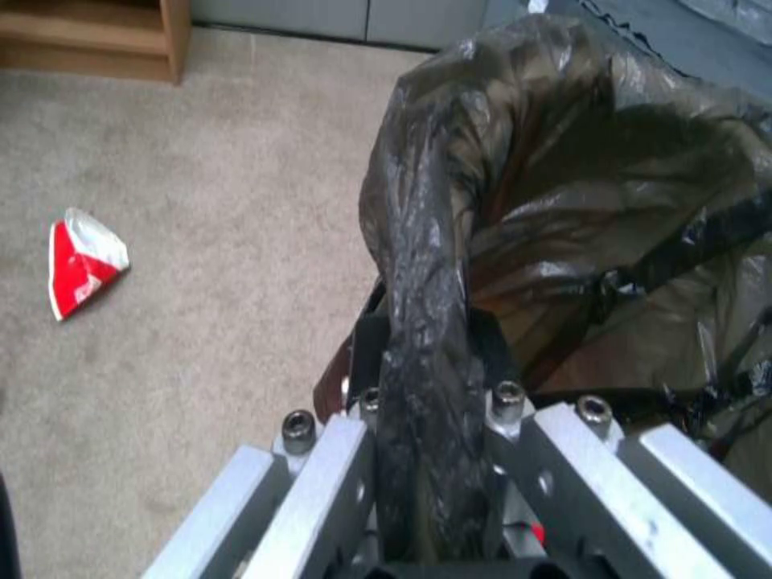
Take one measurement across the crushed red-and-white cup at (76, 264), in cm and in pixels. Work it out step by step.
Actual span ≈ 12.4 cm
Endpoints: (51, 233), (97, 289)
Span in pixels = sqrt((97 - 51)^2 + (289 - 233)^2) = 72 px
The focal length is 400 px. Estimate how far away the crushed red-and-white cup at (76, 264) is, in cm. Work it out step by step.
Depth = focal length * actual span / span in pixels = 400 * 12.4 / 72 = 68.9 cm
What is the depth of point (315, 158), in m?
1.00
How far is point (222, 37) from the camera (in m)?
1.31
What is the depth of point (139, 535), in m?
0.48
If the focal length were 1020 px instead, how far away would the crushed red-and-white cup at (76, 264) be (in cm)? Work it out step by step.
Depth = focal length * actual span / span in pixels = 1020 * 12.4 / 72 = 175.7 cm
